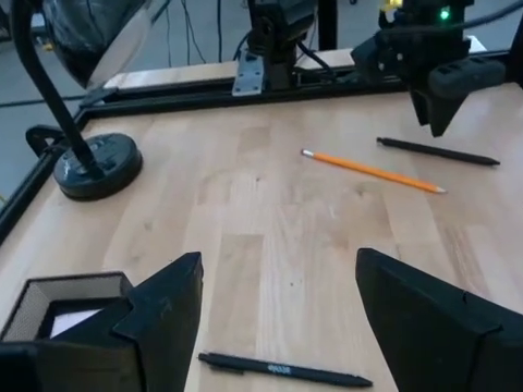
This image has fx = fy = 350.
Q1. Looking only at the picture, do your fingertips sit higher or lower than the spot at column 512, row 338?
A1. higher

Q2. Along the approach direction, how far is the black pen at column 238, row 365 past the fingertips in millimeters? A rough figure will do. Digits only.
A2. 138

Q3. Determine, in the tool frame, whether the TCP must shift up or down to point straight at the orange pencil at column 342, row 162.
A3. down

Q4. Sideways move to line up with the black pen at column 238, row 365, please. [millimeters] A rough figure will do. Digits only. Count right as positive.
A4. -16

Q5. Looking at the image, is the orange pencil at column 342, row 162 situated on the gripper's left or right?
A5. right

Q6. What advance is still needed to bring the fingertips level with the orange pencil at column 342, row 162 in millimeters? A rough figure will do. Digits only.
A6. 357

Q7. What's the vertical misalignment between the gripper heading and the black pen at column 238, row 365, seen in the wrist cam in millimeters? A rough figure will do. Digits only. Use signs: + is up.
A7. -181

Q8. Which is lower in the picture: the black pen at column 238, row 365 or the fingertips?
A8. the black pen at column 238, row 365

